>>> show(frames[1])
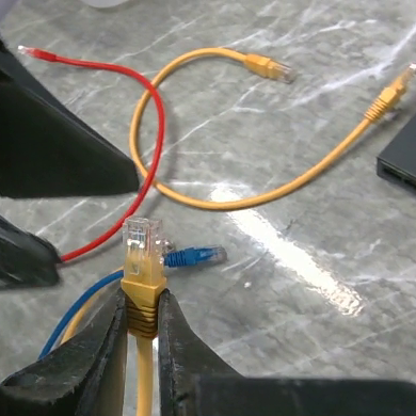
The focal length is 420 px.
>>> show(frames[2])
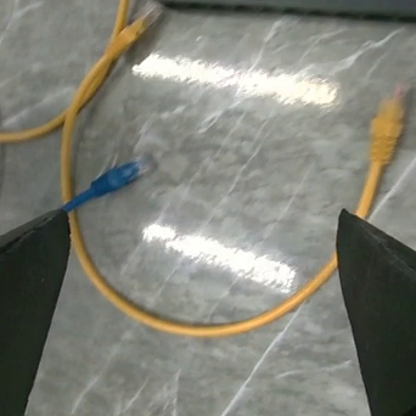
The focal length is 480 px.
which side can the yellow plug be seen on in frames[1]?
left

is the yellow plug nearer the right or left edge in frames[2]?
right

